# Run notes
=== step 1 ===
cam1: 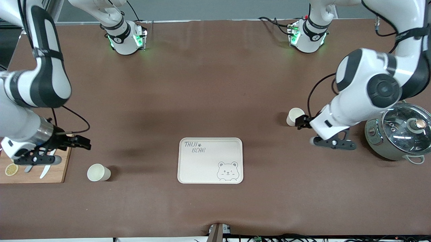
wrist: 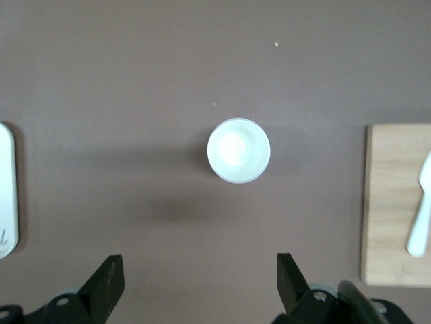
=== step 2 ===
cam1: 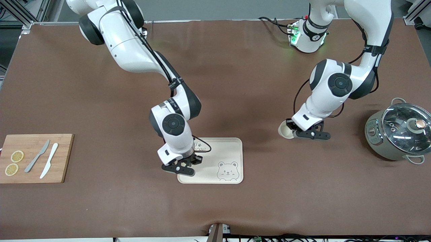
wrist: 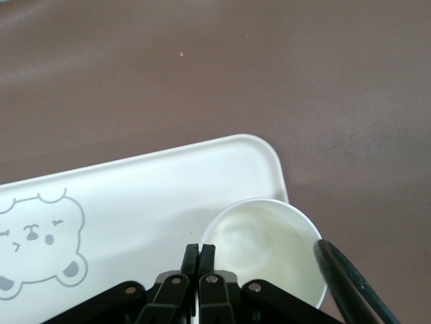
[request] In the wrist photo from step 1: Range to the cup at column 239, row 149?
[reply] approximately 384 millimetres
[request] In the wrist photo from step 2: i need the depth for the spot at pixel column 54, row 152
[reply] approximately 249 millimetres
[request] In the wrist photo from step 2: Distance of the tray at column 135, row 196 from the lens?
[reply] approximately 238 millimetres
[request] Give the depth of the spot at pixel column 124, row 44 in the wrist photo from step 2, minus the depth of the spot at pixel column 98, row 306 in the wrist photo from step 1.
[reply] 135 millimetres
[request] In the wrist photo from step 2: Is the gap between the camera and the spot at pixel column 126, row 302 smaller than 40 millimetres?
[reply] no
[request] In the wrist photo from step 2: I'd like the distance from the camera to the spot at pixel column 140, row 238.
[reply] approximately 235 millimetres
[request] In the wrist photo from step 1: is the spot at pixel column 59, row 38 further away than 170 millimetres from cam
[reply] yes
